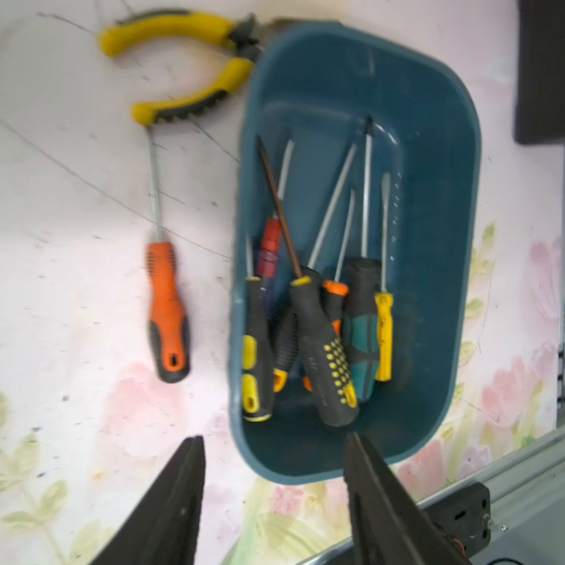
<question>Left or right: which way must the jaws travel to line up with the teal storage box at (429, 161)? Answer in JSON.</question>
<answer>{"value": "right"}</answer>
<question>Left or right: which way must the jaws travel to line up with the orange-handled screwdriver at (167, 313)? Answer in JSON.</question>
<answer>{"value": "left"}</answer>
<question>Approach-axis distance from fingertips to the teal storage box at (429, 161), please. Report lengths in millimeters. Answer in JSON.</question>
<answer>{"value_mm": 198}</answer>
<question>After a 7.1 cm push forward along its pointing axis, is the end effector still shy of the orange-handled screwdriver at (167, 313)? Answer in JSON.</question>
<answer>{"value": true}</answer>
